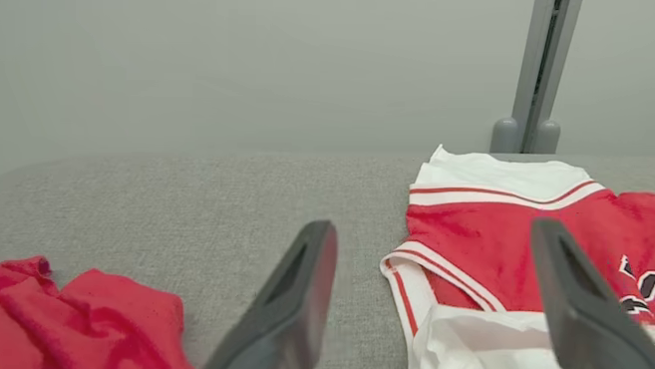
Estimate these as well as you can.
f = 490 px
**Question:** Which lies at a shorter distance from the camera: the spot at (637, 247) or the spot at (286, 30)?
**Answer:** spot at (637, 247)

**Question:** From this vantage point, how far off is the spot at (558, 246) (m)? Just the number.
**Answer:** 0.086

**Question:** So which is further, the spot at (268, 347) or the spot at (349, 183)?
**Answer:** spot at (349, 183)

